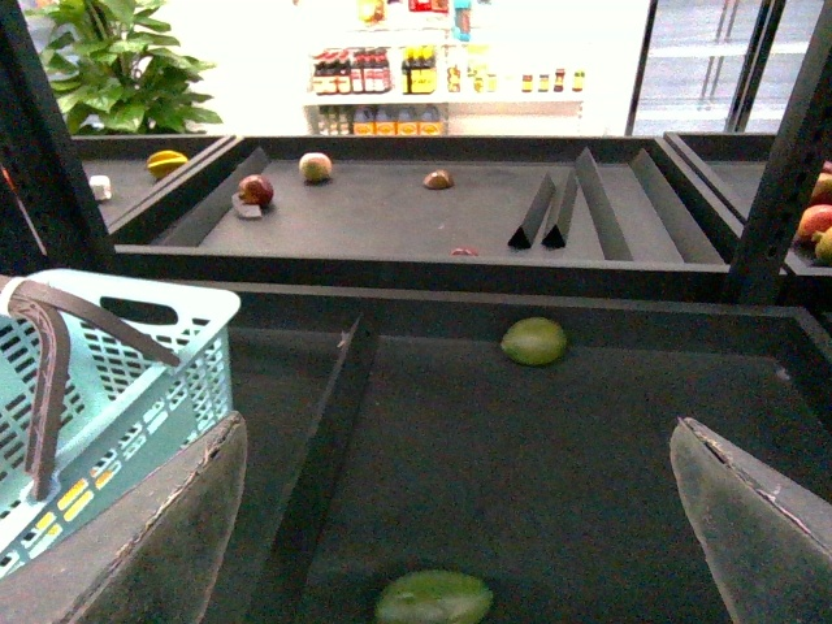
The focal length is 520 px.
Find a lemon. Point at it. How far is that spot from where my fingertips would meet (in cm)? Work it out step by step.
Where the fingertips would meet: pixel (457, 434), depth ~ 10.0 cm
Lemon: pixel (536, 341), depth ~ 74.0 cm
Forward = object depth - fingertip depth = 74.0 - 10.0 = 64.0 cm
Right of the fingertips ~ 16.3 cm
Down from the fingertips ~ 1.0 cm
Distance = sqrt(forward**2 + right**2 + down**2) = sqrt(64.0**2 + 16.3**2 + 1.0**2) = 66.1 cm
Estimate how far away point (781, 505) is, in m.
0.07
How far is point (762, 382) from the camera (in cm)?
71.1
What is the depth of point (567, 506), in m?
0.56
